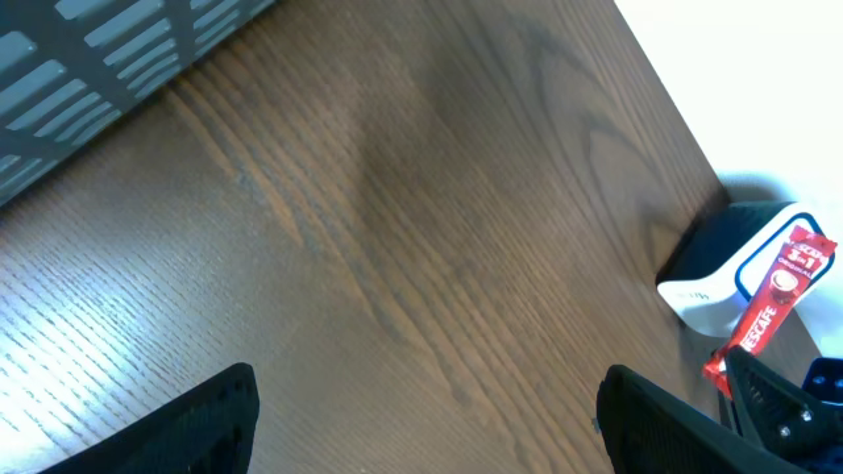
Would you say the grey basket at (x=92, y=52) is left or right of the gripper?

left

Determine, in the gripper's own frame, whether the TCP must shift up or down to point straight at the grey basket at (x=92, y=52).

up

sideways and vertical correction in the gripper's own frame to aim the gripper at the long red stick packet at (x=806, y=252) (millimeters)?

right: 328; down: 99

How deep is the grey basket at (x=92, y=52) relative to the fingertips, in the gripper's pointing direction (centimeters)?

7.5

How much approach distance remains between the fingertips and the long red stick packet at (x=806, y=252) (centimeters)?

25.0

